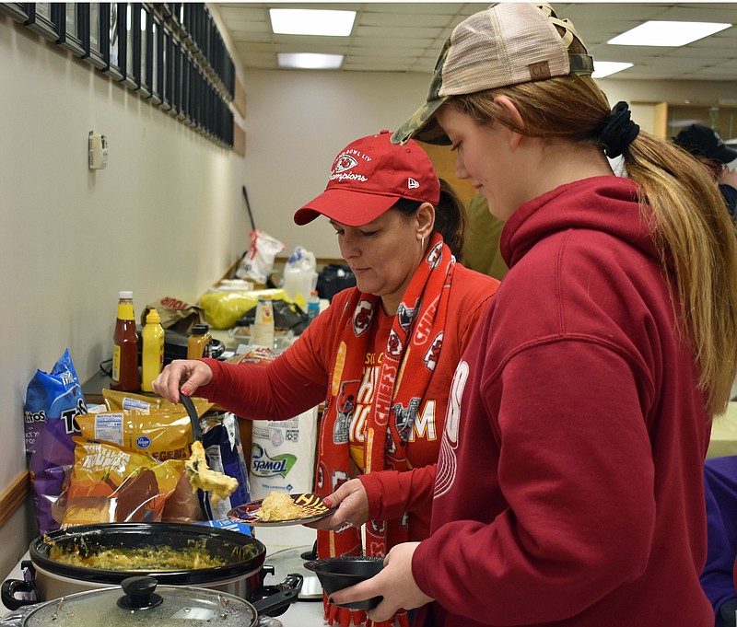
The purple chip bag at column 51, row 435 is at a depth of 2.48 metres.
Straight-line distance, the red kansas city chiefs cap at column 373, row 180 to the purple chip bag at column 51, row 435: 0.83 metres.
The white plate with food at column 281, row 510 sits 2.09 metres from the camera.
